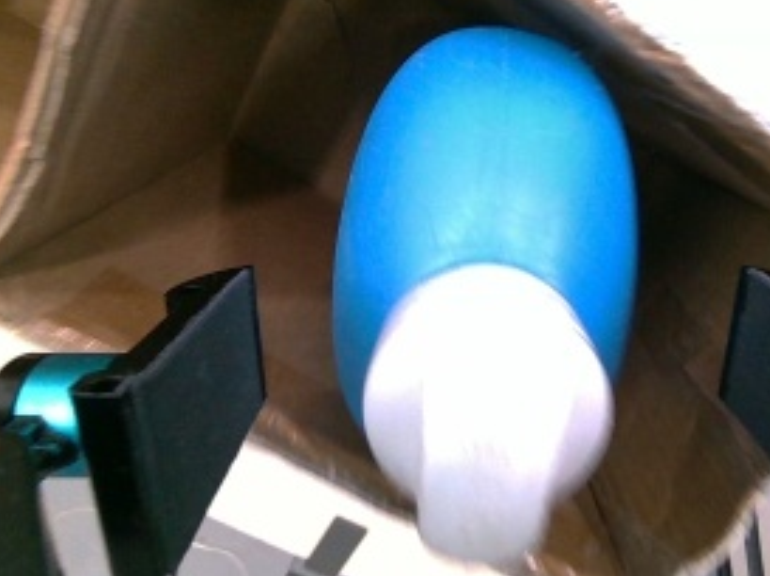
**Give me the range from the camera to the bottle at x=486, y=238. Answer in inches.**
3.5 in.

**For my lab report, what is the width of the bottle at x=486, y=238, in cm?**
4.7 cm.

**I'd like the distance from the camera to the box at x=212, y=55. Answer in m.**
0.182 m.

